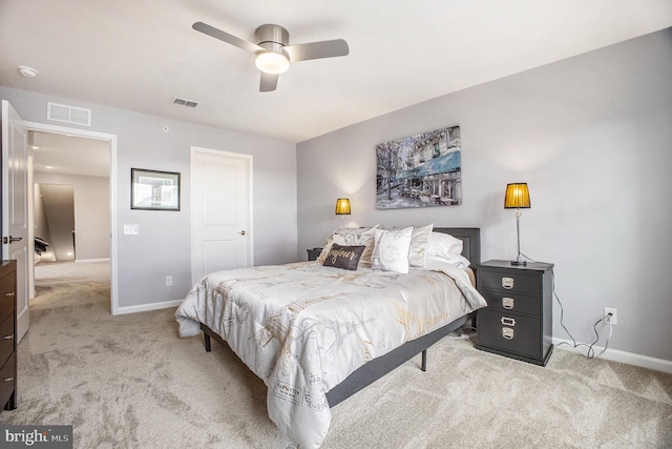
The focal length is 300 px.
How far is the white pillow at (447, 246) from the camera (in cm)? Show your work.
Edges: (427, 245), (463, 245)
Actual size: about 34.0 cm
Apparent size = 463 - 427 = 36 px
Distance from the camera = focal length * actual size / apparent size = 300 * 34.0 / 36 = 283.3 cm
